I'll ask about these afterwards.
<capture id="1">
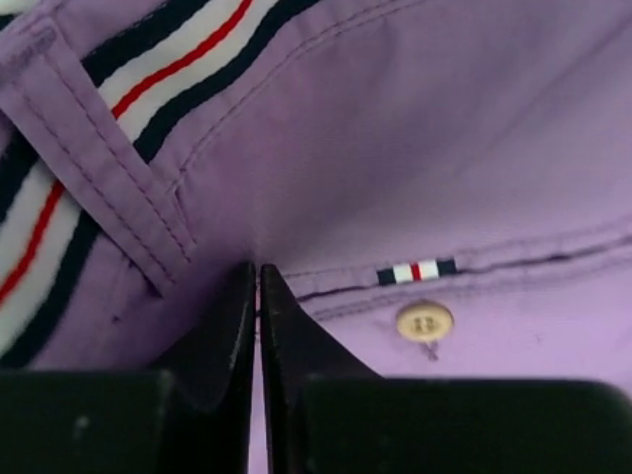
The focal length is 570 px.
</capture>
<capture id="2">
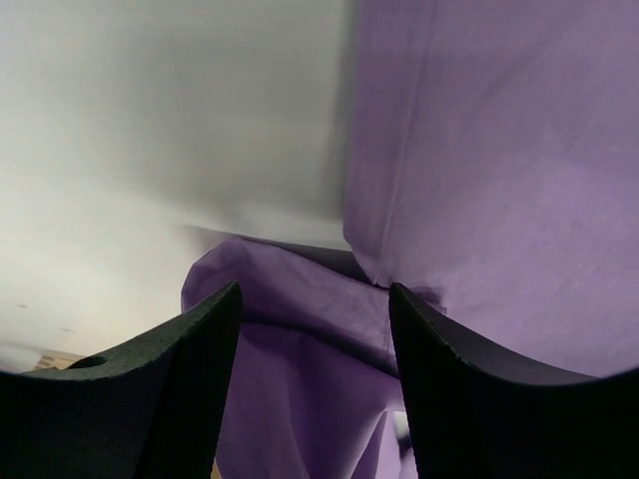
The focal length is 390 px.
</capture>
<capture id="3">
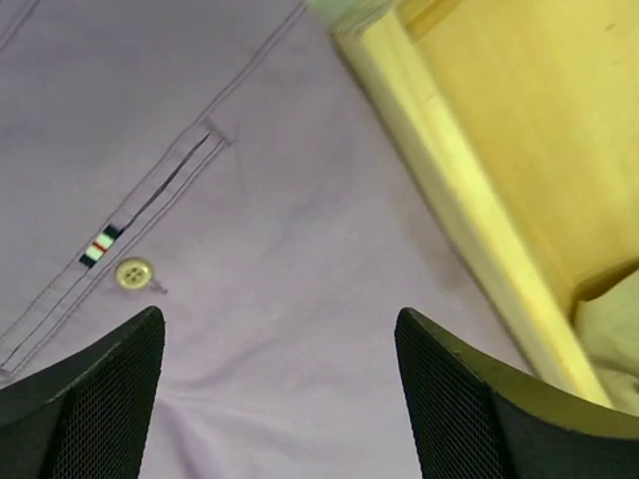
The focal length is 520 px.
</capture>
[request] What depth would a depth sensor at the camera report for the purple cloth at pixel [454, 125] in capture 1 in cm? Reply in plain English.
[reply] The depth is 13.7 centimeters.
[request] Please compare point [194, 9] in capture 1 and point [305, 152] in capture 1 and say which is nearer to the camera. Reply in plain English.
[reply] Point [194, 9] in capture 1 is in front.
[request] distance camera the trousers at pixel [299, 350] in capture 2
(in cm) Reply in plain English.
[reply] About 19.3 centimeters.
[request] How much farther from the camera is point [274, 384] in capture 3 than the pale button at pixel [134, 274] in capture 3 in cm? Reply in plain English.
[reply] I'd say 4.3 centimeters.
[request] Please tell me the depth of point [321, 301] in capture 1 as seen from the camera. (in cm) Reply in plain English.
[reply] The depth is 15.7 centimeters.
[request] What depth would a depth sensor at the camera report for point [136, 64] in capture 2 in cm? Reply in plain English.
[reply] The camera is 11.0 centimeters from point [136, 64] in capture 2.
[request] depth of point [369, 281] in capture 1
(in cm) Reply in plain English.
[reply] Approximately 15.6 centimeters.
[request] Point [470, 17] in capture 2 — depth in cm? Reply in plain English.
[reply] Depth: 8.3 centimeters.
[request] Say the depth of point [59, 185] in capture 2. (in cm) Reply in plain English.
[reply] It's 16.7 centimeters away.
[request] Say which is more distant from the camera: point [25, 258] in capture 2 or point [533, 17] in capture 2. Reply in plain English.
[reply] Point [25, 258] in capture 2 is further.
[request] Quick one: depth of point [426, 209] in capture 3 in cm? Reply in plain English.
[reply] Estimated at 25.4 centimeters.
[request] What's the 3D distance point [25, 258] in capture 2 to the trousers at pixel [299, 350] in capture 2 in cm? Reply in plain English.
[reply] I'd say 18.4 centimeters.
